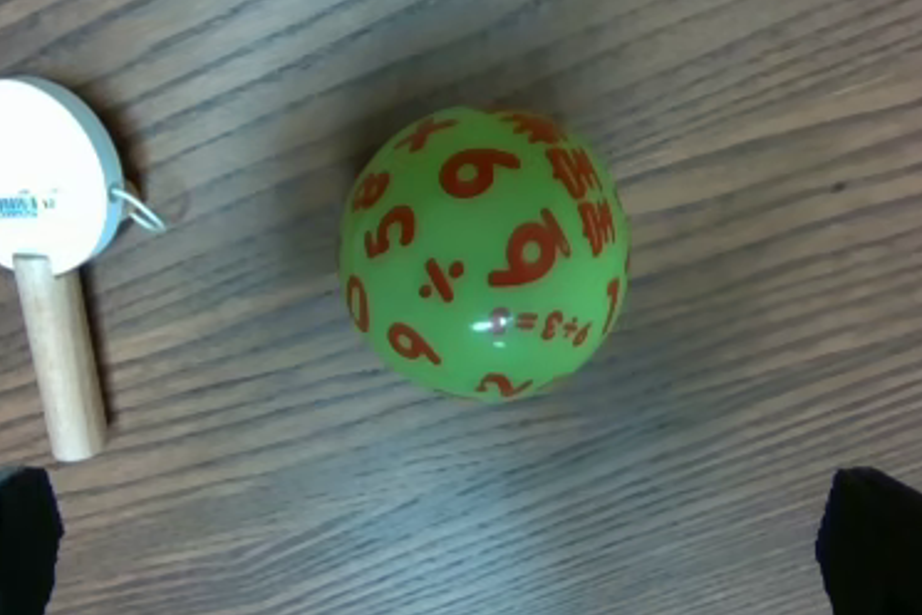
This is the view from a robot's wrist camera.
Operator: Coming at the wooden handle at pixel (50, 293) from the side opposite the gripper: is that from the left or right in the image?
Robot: left
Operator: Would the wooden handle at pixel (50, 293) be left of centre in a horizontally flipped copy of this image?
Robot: no
